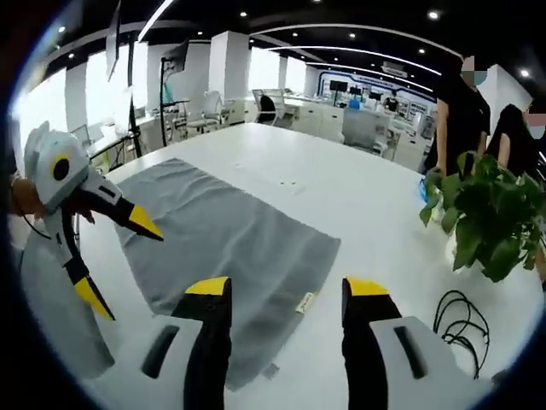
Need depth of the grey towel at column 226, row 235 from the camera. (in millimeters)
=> 346 millimeters or so.
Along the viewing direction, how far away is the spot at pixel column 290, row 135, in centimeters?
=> Somewhere near 98.0 centimeters.
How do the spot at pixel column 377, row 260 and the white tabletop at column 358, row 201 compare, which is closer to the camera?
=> The spot at pixel column 377, row 260 is in front.
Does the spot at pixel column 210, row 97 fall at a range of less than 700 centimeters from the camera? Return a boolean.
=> True
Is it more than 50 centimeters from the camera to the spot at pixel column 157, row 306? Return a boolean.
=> False
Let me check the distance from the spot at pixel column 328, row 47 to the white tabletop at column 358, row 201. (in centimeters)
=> Roughly 563.5 centimeters.
